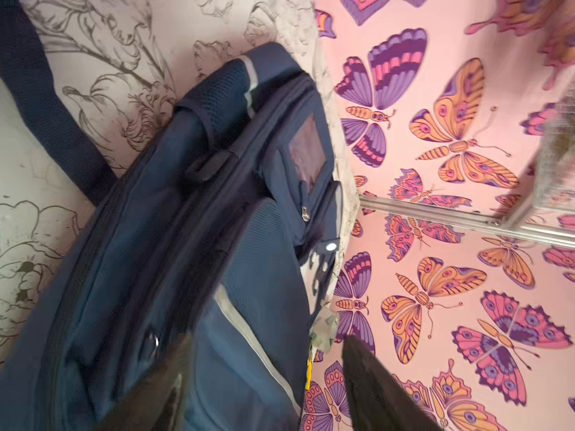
the point at column 118, row 133 camera range - 6.6 inches
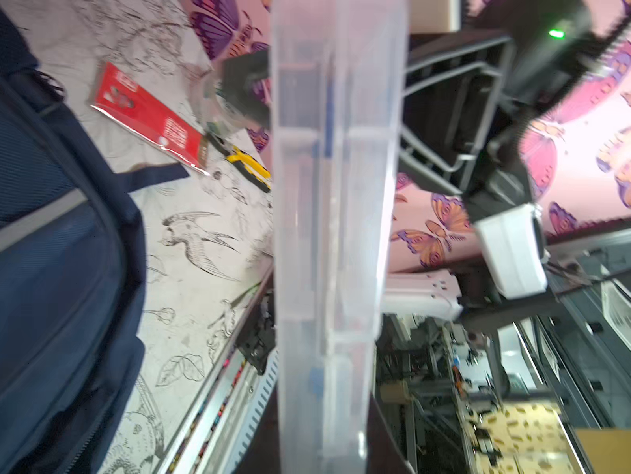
the point at column 25, row 57 camera range - 9.0 inches
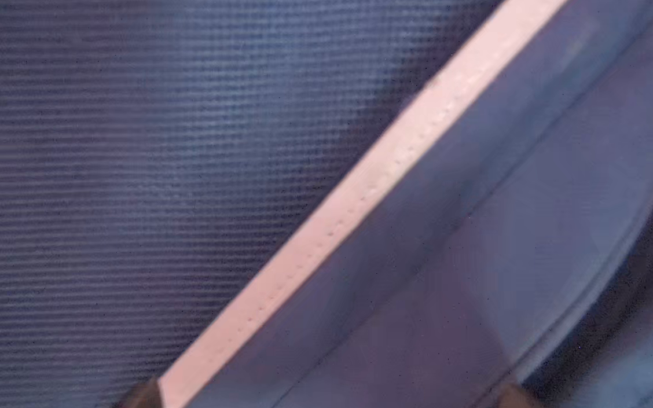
the point at column 422, row 115 camera range - 3.3 inches
